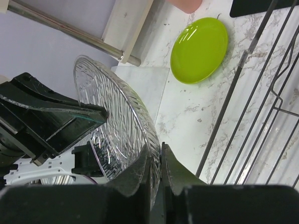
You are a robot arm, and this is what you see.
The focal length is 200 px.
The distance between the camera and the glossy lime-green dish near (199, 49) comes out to 44.5cm.
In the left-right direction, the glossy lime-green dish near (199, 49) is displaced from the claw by 9.5cm right.
